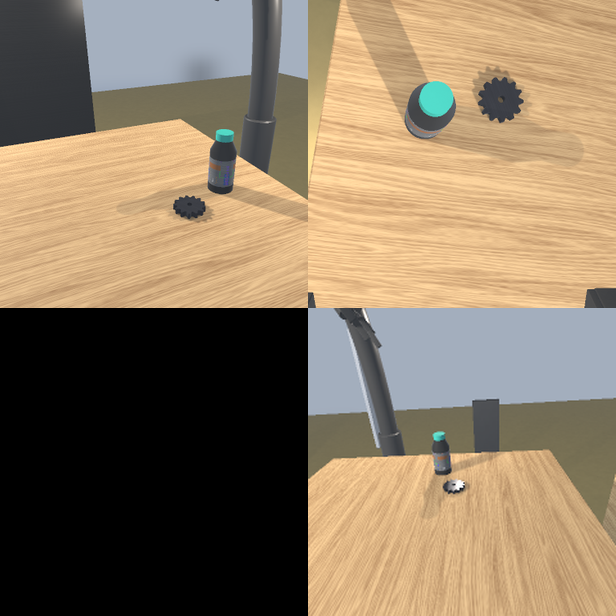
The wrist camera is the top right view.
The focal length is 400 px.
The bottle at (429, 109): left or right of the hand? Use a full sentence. Measured against the claw, the bottle at (429, 109) lies left.
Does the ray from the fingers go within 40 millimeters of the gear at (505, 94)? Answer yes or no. No
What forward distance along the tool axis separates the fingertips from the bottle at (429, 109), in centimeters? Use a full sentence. The gripper's remaining advance to be level with the bottle at (429, 109) is 24.2 centimeters.
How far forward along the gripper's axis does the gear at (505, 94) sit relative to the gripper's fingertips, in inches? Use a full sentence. Depth-wise, along the approach, the gear at (505, 94) lies in front of the fingers by 14.3 inches.
